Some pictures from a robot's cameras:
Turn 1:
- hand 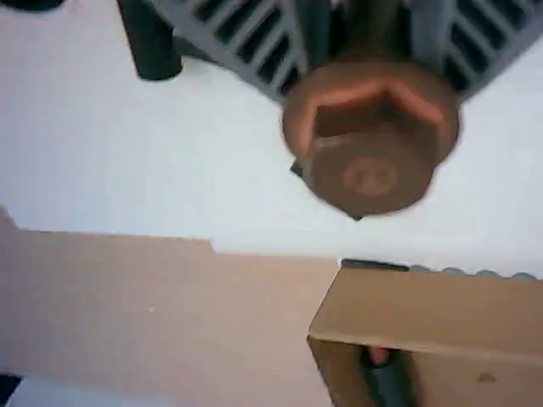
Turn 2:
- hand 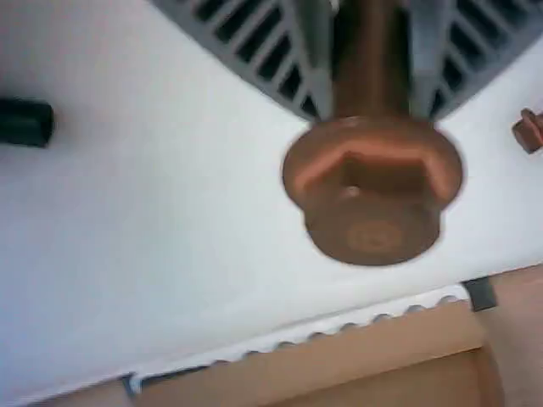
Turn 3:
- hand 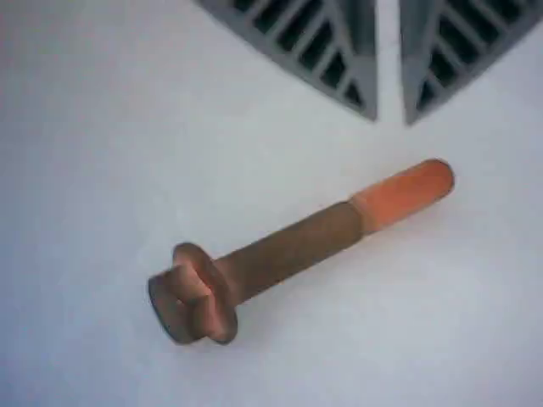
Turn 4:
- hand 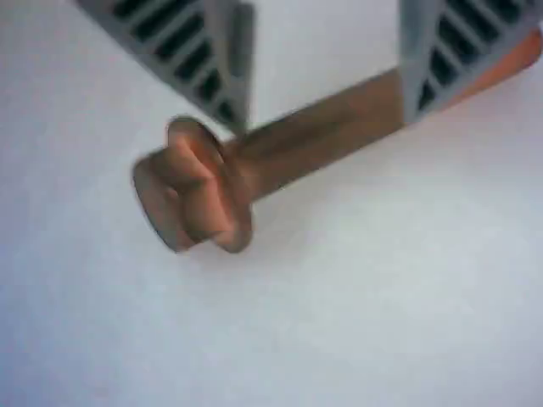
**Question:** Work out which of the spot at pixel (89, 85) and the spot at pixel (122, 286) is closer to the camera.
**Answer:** spot at pixel (89, 85)

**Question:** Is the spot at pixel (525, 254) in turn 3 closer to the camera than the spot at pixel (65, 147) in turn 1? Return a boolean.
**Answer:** true

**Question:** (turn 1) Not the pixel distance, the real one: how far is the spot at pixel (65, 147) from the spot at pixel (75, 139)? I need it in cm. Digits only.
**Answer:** 0.9

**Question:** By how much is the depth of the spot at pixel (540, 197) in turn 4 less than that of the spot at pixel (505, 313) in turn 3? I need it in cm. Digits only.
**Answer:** 4.9

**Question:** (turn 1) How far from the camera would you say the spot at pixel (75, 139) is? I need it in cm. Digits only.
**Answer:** 27.6

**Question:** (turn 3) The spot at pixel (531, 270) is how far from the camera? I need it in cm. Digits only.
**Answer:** 18.0

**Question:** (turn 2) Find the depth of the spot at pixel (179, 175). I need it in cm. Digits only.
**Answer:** 34.6

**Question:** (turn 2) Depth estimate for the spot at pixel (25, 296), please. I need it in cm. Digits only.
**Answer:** 32.6

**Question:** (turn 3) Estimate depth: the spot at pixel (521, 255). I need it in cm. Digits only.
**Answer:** 17.9

